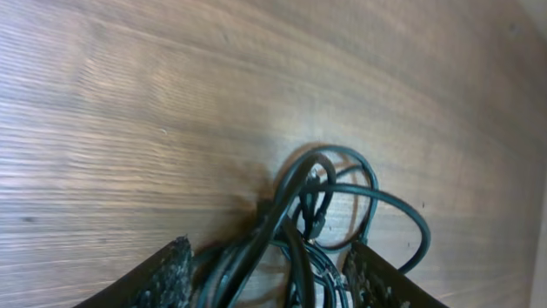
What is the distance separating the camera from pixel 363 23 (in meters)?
0.281

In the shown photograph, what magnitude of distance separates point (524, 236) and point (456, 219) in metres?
0.347

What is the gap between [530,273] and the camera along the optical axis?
0.663 meters

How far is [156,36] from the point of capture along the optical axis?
17.6cm

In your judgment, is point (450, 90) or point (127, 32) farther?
point (450, 90)

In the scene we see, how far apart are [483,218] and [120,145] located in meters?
0.564

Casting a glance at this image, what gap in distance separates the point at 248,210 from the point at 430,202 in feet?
0.916

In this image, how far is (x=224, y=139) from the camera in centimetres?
20.6

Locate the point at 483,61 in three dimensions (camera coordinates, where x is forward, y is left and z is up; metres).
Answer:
(0.441, -0.333, 0.147)

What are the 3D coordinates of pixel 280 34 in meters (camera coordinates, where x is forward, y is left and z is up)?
(0.226, -0.006, 0.096)

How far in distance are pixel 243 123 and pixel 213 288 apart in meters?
0.121

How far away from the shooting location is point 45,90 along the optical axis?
0.147 meters

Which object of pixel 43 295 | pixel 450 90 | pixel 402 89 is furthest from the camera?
pixel 450 90

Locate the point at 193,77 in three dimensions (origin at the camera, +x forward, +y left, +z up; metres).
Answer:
(0.190, 0.054, 0.052)

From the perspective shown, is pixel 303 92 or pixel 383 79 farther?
pixel 383 79

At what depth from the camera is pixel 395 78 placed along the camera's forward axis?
316 mm

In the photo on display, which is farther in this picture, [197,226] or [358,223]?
[358,223]

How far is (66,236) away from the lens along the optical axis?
0.513ft

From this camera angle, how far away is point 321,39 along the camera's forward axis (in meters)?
0.251

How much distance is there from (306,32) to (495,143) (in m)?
0.446

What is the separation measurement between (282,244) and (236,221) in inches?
1.88

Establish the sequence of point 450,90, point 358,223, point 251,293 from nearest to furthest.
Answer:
point 251,293, point 358,223, point 450,90

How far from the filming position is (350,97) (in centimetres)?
27.7
